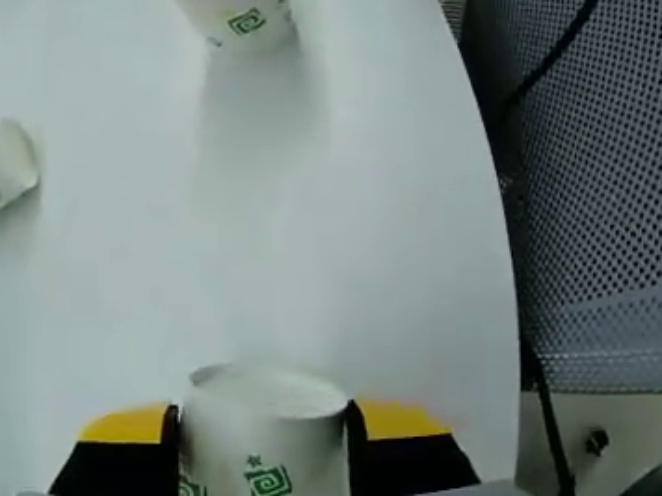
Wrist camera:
Measured from the camera, the farther of the point at (491,474) and the point at (214,430) is the point at (491,474).
The camera is separated from the point at (506,65) by 192 mm.
The point at (309,19) has a depth from the camera of 212 mm.
The z-distance from the camera to the point at (447,407) is 163 mm.
